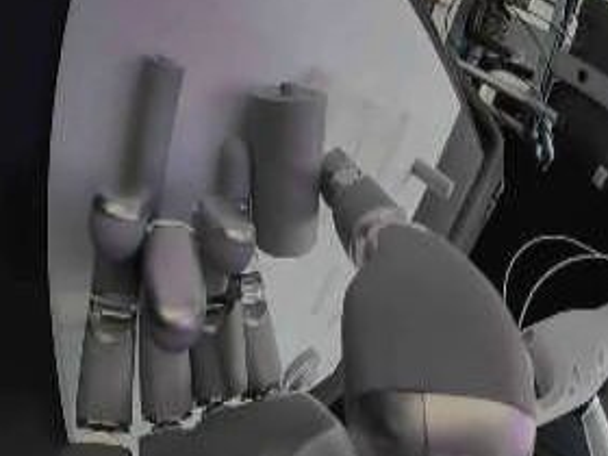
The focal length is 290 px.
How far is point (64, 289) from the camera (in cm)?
10.2
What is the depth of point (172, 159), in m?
0.114
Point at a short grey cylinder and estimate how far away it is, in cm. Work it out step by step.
Position in the image: (287, 124)
Endpoints: (252, 170), (320, 170)
Span in the image = 320 − 252 = 68 px
Physical span ≈ 2.9 cm
Distance = focal length × physical span / span in the image = 290 × 2.9 / 68 = 12.4 cm
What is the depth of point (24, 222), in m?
0.083
